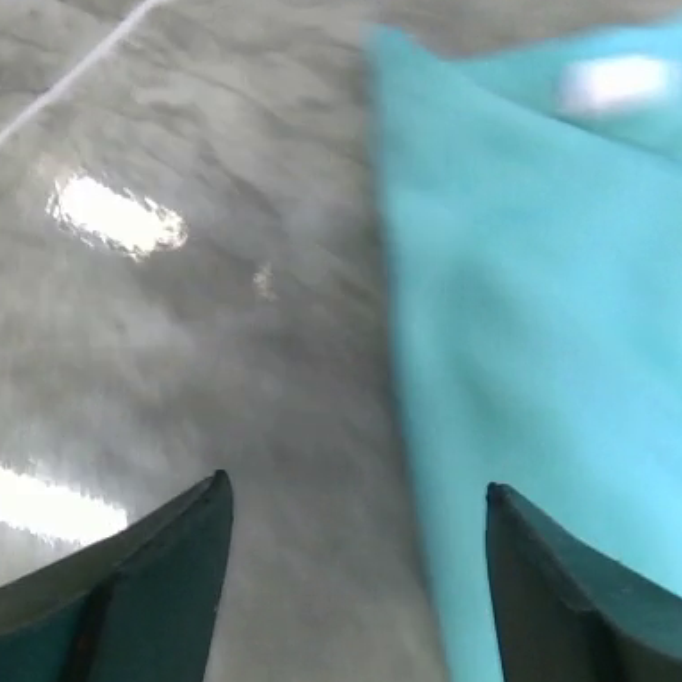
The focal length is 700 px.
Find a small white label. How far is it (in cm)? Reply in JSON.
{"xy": [631, 83], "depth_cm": 22.1}
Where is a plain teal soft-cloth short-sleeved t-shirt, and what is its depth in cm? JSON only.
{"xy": [675, 320], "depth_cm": 24.2}
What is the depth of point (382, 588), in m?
0.236
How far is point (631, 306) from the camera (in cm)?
23.7
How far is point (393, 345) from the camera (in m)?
0.220
